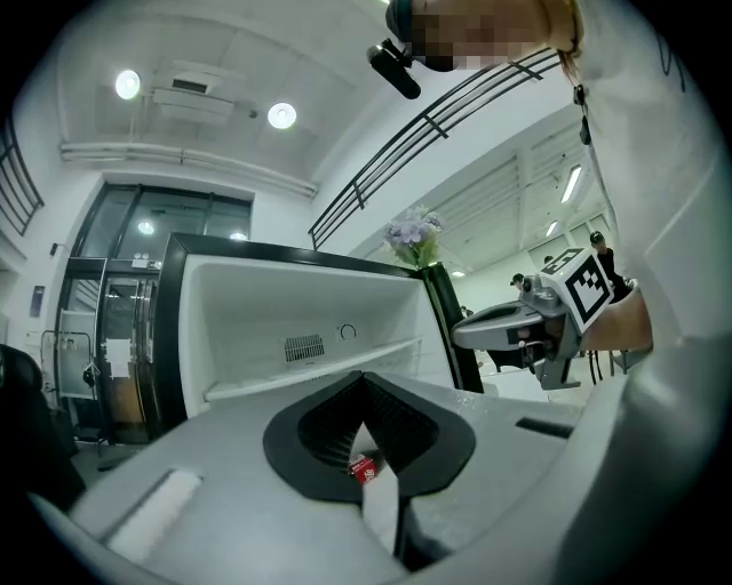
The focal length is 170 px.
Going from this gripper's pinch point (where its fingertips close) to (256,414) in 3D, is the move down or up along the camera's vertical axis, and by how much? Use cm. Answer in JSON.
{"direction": "down", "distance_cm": 15.9}

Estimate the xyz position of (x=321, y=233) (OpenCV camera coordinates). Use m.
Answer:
(-0.932, -1.228, 3.526)

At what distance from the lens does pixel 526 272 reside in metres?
4.28

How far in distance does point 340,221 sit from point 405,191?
4.832 ft

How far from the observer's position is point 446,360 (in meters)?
0.32

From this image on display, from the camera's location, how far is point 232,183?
2.78 meters

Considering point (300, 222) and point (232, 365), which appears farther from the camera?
point (300, 222)

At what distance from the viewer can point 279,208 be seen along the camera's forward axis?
11.251ft

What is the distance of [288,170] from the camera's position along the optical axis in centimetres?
346.5

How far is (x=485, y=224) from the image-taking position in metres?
2.98

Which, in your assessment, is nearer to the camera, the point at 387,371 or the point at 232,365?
the point at 232,365

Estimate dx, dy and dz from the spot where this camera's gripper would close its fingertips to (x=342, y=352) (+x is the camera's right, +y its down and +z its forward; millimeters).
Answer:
(-65, 99, 299)

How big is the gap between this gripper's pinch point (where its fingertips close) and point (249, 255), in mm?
154

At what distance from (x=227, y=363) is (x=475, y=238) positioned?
4456mm

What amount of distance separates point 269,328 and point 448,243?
3.96 m

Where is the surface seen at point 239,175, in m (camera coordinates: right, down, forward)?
(-2.743, -2.526, 2.845)

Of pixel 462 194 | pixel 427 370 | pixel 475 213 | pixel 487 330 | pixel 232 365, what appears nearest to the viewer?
pixel 487 330

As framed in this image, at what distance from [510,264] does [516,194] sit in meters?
3.35

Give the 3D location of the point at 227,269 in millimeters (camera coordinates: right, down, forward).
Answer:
(-129, -20, 135)

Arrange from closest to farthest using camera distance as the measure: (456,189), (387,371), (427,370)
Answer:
(427,370)
(387,371)
(456,189)

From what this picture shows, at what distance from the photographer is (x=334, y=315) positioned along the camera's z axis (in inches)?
16.64

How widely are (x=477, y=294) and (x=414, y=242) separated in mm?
6230

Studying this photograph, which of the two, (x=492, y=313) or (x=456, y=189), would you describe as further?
(x=456, y=189)

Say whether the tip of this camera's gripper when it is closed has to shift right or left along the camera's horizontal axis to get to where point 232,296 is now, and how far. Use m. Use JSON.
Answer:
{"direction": "left", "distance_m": 0.167}

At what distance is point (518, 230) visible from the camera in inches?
133.61

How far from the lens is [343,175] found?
3180mm

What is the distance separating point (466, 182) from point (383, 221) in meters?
1.16
